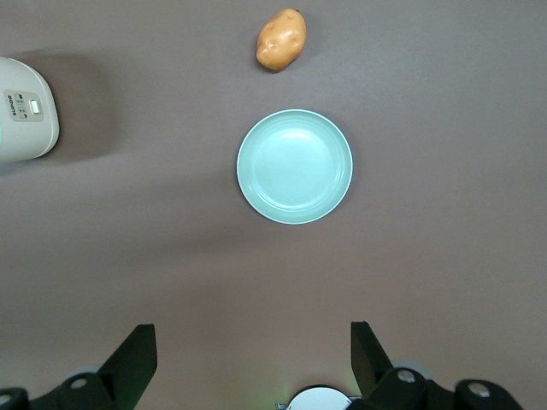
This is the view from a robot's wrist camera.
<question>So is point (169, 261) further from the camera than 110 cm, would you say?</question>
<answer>No</answer>
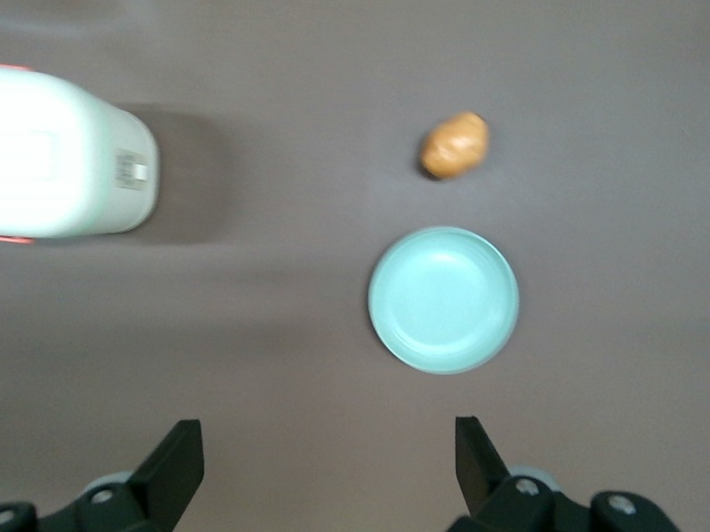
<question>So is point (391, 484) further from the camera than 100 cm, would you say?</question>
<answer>No</answer>
